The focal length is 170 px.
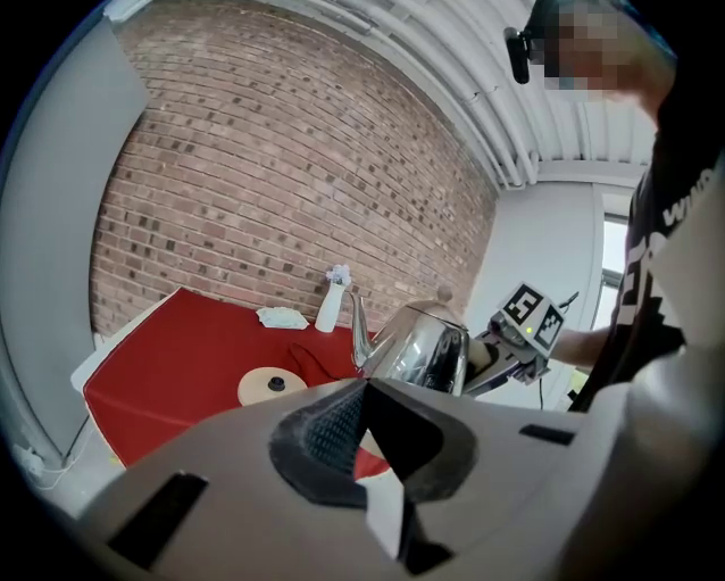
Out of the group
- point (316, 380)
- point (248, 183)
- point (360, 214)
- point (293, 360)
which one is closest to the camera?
point (316, 380)

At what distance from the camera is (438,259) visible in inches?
49.13

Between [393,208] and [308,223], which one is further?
[393,208]

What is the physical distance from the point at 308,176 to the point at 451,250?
118.3 cm

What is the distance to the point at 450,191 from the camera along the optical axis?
3.783 feet

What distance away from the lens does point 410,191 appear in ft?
3.22

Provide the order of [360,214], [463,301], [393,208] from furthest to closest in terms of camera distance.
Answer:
[463,301]
[393,208]
[360,214]

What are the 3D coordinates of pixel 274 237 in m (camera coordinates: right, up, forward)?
(-0.394, 0.239, 0.700)

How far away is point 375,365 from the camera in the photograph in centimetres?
19.3

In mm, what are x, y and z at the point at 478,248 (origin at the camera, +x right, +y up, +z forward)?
(1186, 431, 1525)

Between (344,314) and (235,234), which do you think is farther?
(344,314)

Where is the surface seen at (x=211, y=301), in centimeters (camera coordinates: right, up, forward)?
(-64.4, -4.8, 59.5)

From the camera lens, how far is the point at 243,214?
612 millimetres

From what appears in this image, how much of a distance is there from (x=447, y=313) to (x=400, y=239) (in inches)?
35.86

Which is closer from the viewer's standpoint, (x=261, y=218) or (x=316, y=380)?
(x=316, y=380)

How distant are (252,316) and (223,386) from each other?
418 mm

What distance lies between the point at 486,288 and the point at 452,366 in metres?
1.80

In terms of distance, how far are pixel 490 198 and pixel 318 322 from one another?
2093 mm

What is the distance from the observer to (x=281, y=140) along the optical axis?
0.59 m

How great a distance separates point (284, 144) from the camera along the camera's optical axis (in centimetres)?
60.0

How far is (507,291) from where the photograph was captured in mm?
1373

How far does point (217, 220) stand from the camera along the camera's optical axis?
0.56 metres

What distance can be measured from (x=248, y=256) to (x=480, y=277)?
2.00 m
